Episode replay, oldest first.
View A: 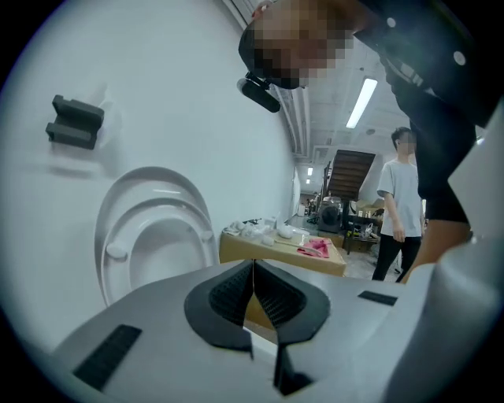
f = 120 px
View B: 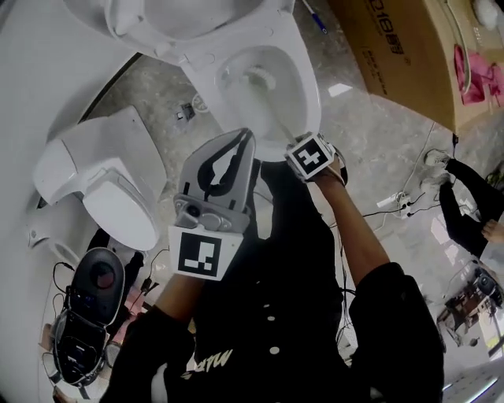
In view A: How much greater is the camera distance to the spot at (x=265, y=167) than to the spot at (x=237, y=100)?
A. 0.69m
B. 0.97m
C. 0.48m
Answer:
A
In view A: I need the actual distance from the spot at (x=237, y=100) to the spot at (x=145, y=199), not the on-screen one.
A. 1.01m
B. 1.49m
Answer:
A
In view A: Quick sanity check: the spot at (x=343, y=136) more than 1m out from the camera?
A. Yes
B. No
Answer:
A
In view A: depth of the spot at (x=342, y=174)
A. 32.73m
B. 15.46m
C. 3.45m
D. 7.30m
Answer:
C
